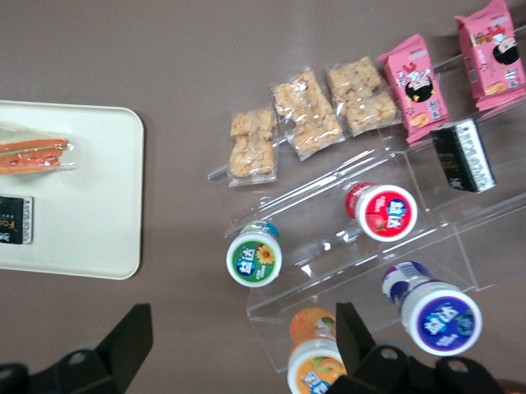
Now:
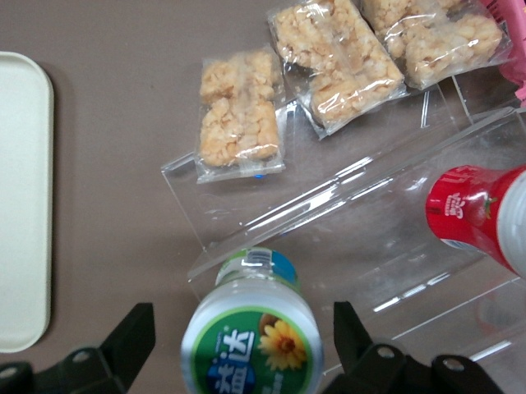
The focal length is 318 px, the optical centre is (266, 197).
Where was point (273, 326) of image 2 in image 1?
[261, 247]
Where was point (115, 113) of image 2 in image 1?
[179, 142]
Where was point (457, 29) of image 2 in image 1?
[373, 104]
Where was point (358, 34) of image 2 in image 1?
[319, 104]
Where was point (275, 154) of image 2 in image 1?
[271, 172]
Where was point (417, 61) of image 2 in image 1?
[351, 121]
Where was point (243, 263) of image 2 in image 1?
[252, 226]
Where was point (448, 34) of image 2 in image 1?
[368, 107]
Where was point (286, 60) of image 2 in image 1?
[280, 114]
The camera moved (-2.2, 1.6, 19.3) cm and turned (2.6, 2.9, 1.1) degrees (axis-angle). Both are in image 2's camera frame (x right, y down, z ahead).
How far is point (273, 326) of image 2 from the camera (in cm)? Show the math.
Match in image 1: (261, 247)
Lens distortion: small
Corrected for the turn = (261, 247) rotated by (-2.6, -2.9, -1.1) degrees = (246, 262)
Parallax in y = 262 - 326 = -64 px
Pixels from centre = 262 - 197 = 65 px
Depth = (focal length * move down - pixels from centre * move ahead) / parallax = (318 * 1.6 - 65 * 19.3) / (-64) = (508.8 - 1254.5) / (-64) = -745.7 / (-64) = 11.7 cm
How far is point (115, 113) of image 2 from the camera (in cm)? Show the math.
Match in image 1: (179, 142)
Lens distortion: small
Corrected for the turn = (179, 142) rotated by (-2.6, -2.9, -1.1) degrees = (161, 158)
Parallax in x = 161 - 115 = 46 px
Pixels from centre = 161 - 266 = -105 px
Depth = (focal length * move right - pixels from centre * move ahead) / parallax = (318 * (-2.2) - (-105) * 19.3) / 46 = (-699.6 - (-2026.5)) / 46 = 1326.9 / 46 = 28.8 cm
